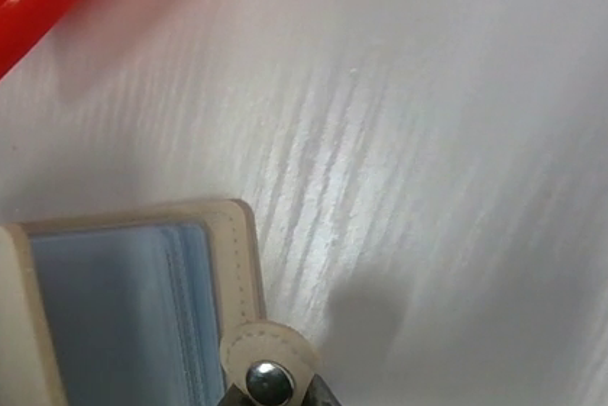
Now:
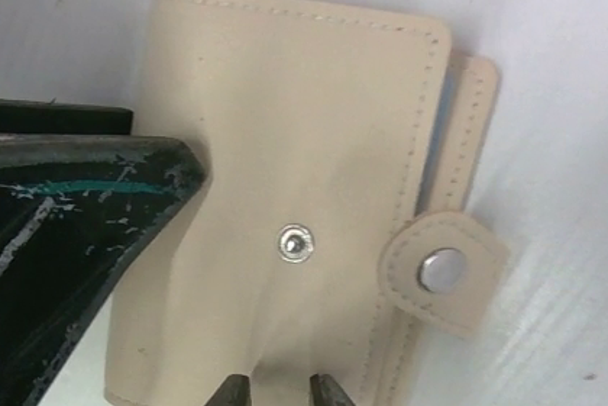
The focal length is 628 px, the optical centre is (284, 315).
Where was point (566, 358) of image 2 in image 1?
out of view
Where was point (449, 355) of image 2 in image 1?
out of view
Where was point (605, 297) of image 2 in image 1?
out of view
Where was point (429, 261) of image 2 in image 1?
moved
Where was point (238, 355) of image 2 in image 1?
out of view
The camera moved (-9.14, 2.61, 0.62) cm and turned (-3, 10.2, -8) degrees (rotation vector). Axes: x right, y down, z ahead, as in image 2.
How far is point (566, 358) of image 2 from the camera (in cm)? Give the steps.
In image 1: out of view, so can't triangulate
Depth by eye ≈ 15.0 cm
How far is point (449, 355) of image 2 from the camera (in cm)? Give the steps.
In image 1: out of view, so can't triangulate
Depth by eye ≈ 15.7 cm
